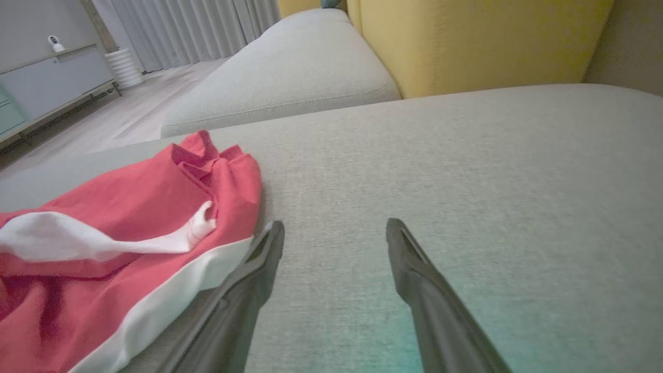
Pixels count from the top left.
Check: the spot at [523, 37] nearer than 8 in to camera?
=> no
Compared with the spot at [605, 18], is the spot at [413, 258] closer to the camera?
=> yes
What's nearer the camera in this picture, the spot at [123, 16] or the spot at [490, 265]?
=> the spot at [490, 265]
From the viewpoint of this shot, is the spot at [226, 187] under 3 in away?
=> no
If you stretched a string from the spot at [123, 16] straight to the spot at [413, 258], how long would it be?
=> approx. 178.4 in
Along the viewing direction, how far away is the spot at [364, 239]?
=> approx. 6.3 in
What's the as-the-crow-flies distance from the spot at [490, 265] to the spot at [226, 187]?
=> approx. 6.4 in
